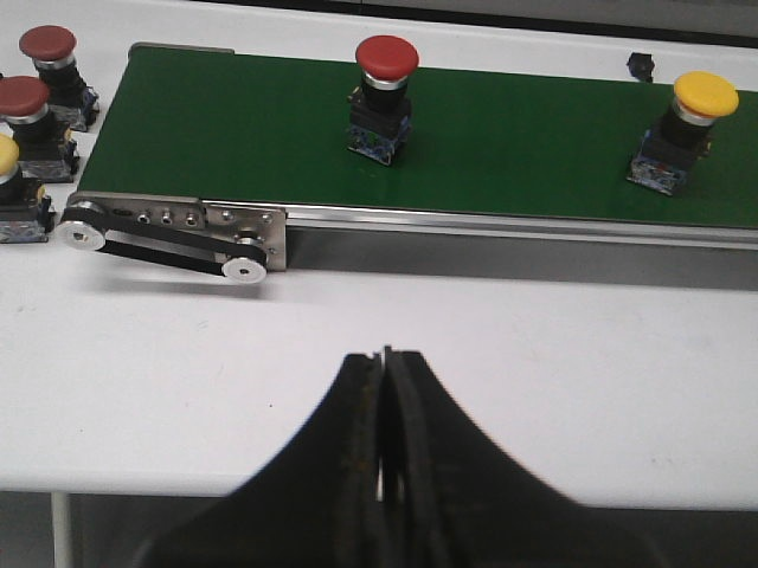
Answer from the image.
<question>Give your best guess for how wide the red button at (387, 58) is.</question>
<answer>I'd estimate 3.7 centimeters.</answer>
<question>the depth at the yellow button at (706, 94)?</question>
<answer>The depth is 35.0 centimeters.</answer>
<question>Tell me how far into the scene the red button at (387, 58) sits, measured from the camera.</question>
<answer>Depth: 34.3 centimeters.</answer>
